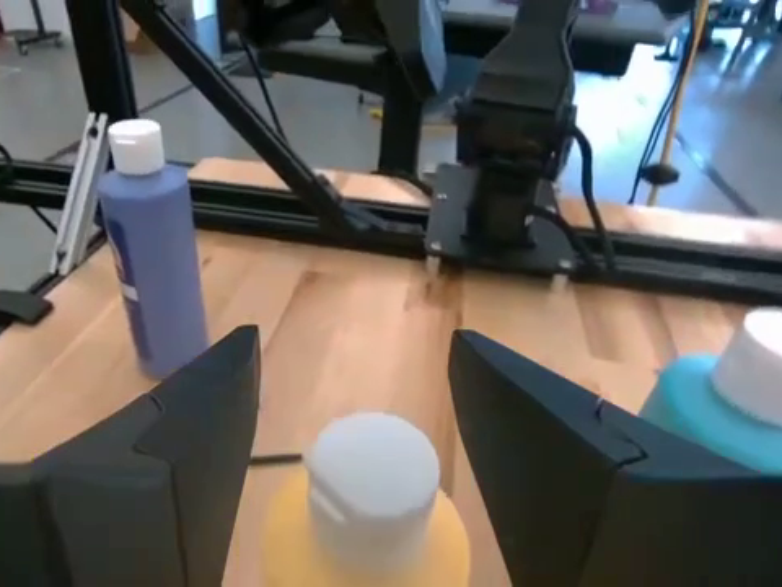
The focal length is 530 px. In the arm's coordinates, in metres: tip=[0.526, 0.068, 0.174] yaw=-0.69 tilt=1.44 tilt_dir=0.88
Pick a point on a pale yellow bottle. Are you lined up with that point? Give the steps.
Pale yellow bottle: pixel (362, 530)
Where the gripper would land if lowered vertically: (361, 426)
Offset right in the image ≈ 0.000 m
Offset up in the image ≈ -0.020 m
Image right, in the arm's axes = (cos(yaw), sin(yaw)) = (cos(-0.69), sin(-0.69)) = (0.771, -0.637)
Image up, in the arm's axes = (-sin(yaw), cos(yaw)) = (0.637, 0.771)
Move = offset right × image right + offset up × image up = 0.000 × (0.771, -0.637) + (-0.020) × (0.637, 0.771) = (-0.013, -0.015) m
New position = tip + move = (0.526, 0.068) + (-0.013, -0.015) = (0.513, 0.053) m
Distance to move = √((-0.013)² + (-0.015)²) = 0.01985 m
Lined up (within 0.02 m)? 0.01985 < 0.02, so yes
